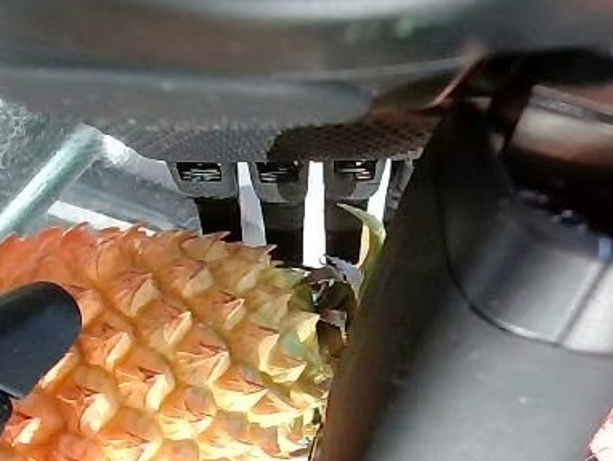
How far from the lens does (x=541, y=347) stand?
0.166 ft

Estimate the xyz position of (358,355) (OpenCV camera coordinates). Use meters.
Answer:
(0.008, 0.018, 0.068)

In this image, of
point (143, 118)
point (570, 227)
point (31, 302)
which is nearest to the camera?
point (570, 227)

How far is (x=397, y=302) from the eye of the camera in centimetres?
6.1

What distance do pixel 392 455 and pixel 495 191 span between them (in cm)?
3.8

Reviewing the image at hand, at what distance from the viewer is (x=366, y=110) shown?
6.7 centimetres

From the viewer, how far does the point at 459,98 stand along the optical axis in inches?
2.49

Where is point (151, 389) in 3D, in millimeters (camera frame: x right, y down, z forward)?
(-35, 36, 105)

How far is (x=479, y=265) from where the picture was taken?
0.051 meters

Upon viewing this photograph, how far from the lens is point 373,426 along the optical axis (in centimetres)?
6.5

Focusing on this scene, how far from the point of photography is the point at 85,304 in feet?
0.381

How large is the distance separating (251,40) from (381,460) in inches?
2.19

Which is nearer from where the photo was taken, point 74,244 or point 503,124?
point 503,124

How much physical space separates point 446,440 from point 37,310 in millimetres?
90

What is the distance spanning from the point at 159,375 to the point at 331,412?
0.158 ft

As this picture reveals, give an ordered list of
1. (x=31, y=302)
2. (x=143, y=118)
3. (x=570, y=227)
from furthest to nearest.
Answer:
1. (x=31, y=302)
2. (x=143, y=118)
3. (x=570, y=227)

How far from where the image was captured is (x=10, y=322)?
10.1 centimetres

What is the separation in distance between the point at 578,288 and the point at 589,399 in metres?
0.016

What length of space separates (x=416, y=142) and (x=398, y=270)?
0.120 feet

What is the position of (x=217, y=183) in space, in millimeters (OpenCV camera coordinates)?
(-23, -11, 128)

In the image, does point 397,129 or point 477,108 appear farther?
point 397,129

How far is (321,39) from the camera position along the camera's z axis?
0.053m

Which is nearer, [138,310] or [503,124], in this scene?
[503,124]
